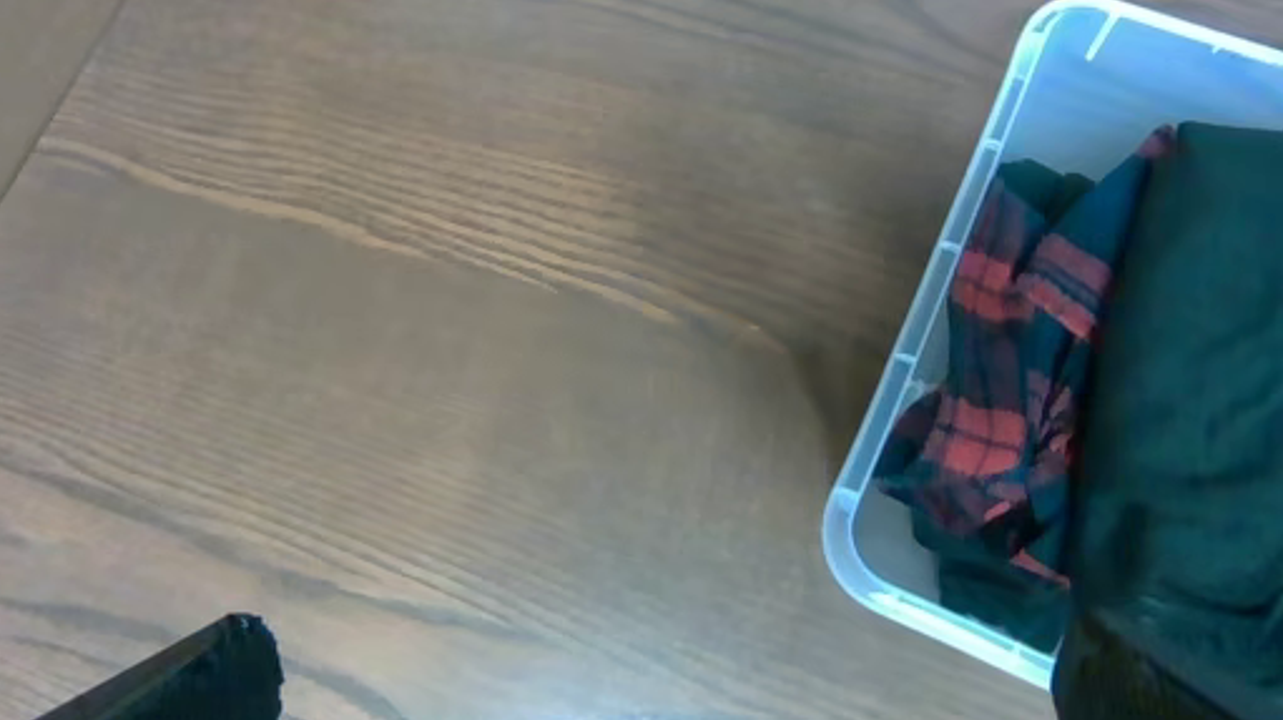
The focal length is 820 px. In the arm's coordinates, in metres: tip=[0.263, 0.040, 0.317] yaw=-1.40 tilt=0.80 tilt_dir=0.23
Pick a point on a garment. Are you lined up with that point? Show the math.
Garment: pixel (975, 462)
Spot straight below the gripper: (685, 651)
Gap right in the image ≈ 0.109 m
Gap up in the image ≈ 0.066 m
Image right, in the arm's axes = (cos(yaw), sin(yaw)) = (cos(-1.40), sin(-1.40)) = (0.170, -0.985)
Image up, in the arm's axes = (-sin(yaw), cos(yaw)) = (0.985, 0.170)
Move = gap right * image right + gap up * image up = 0.109 * (0.170, -0.985) + 0.066 * (0.985, 0.170) = (0.084, -0.096) m
New position = tip + move = (0.263, 0.040) + (0.084, -0.096) = (0.347, -0.056) m
Length of the move = sqrt(0.084^2 + (-0.096)^2) = 0.128 m
Lined up (within 0.02 m)? 0.128 >= 0.02, so no
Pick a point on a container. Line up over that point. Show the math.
Container: pixel (1126, 71)
Spot straight below the gripper: (685, 651)
Gap right in the image ≈ 0.201 m
Gap up in the image ≈ 0.246 m
Image right, in the arm's axes = (cos(yaw), sin(yaw)) = (cos(-1.40), sin(-1.40)) = (0.170, -0.985)
Image up, in the arm's axes = (-sin(yaw), cos(yaw)) = (0.985, 0.170)
Move = gap right * image right + gap up * image up = 0.201 * (0.170, -0.985) + 0.246 * (0.985, 0.170) = (0.276, -0.156) m
New position = tip + move = (0.263, 0.040) + (0.276, -0.156) = (0.539, -0.116) m
Length of the move = sqrt(0.276^2 + (-0.156)^2) = 0.317 m
Lined up to begin with (within 0.02 m)? 0.317 >= 0.02, so no
